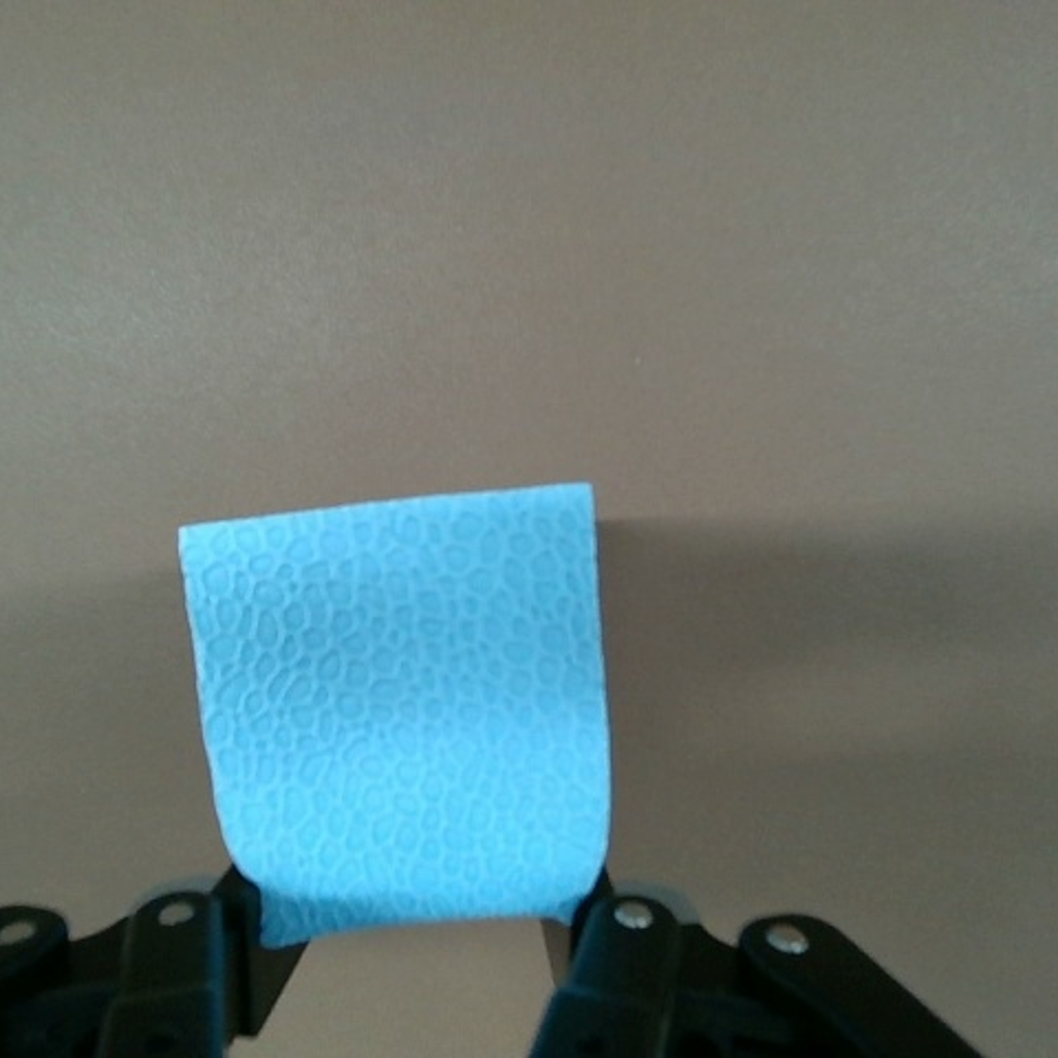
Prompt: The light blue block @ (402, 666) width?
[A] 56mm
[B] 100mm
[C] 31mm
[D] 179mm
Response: [A]

